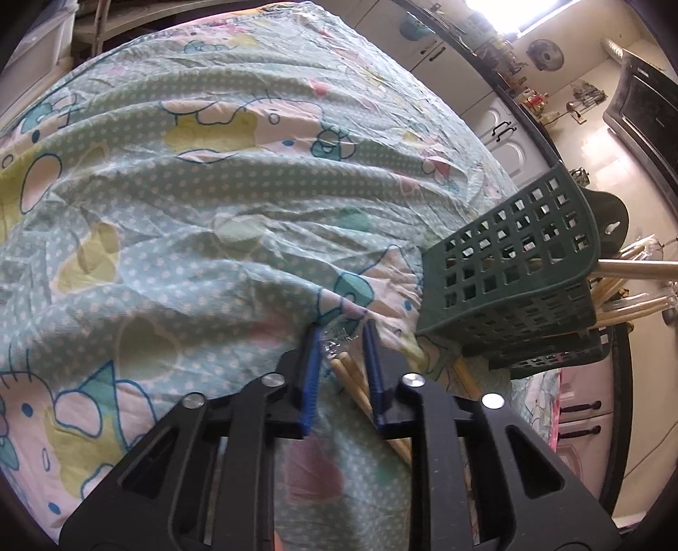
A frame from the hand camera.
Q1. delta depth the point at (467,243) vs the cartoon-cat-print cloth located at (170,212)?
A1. 0.057 m.

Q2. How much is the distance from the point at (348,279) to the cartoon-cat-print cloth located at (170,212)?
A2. 0.095 m.

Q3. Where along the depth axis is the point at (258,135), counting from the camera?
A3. 0.134 m.

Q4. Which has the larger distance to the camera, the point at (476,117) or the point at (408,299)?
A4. The point at (476,117).

